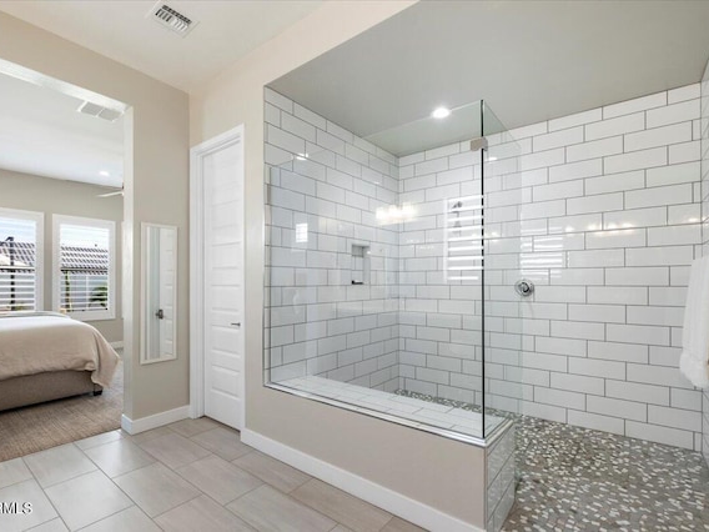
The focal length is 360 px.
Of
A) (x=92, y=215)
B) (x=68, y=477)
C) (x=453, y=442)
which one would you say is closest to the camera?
(x=453, y=442)

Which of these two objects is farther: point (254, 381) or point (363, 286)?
point (363, 286)

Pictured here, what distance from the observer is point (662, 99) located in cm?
244

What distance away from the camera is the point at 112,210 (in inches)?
233

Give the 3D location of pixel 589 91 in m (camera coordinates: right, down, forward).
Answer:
(1.55, -1.16, 2.42)

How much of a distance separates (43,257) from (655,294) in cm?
720

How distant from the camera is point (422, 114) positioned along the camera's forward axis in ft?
9.11

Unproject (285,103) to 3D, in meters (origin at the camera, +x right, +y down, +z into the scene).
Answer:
(-0.50, -1.17, 2.54)

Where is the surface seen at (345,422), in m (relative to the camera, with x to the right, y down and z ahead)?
(-0.06, 0.87, 1.97)

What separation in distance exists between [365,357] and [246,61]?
2413 millimetres

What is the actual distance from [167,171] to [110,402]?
2.28 metres

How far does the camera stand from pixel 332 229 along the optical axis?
2751mm

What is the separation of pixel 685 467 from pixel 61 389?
4.87m

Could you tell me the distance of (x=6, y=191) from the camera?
4.86m

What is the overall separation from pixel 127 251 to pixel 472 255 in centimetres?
261

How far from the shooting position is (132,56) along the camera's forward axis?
8.25 ft

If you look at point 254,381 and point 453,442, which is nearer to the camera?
point 453,442

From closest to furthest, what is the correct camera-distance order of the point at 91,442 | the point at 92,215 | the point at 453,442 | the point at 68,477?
the point at 453,442
the point at 68,477
the point at 91,442
the point at 92,215

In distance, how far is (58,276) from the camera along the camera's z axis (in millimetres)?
5282

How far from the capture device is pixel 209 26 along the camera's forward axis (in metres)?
2.22

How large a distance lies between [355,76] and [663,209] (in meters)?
2.18

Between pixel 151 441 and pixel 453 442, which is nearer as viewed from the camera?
pixel 453 442

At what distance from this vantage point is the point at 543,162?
283cm
